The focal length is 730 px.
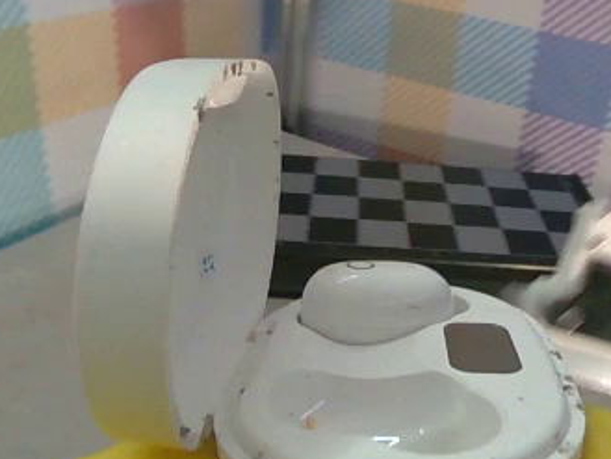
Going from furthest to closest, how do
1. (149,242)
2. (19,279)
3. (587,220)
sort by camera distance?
(19,279), (587,220), (149,242)

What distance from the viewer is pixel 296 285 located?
565 millimetres

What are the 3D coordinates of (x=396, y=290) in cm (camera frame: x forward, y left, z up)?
(9.0, -1.1, -0.7)

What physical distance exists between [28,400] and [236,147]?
0.435 metres

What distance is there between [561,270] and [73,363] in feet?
1.238

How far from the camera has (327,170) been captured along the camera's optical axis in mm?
681

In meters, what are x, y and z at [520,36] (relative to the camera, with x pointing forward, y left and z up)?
(0.731, -0.225, 0.202)

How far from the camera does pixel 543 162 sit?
76.9 centimetres

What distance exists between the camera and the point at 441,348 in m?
0.081

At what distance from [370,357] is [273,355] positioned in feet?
0.035

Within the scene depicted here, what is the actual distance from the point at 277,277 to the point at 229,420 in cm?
48.9

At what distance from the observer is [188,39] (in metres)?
0.756

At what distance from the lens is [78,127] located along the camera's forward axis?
679mm

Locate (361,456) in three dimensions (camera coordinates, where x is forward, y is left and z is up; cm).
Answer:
(6.4, -0.5, -2.0)

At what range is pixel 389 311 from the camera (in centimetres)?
8.6

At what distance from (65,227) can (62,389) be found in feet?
0.689

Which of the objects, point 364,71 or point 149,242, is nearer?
point 149,242

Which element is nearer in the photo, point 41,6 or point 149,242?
point 149,242

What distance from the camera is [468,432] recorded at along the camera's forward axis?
0.218 feet

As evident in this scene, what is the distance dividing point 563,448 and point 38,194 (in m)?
0.652

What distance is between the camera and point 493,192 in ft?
2.152

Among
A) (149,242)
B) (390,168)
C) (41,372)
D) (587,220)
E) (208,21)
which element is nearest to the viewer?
(149,242)
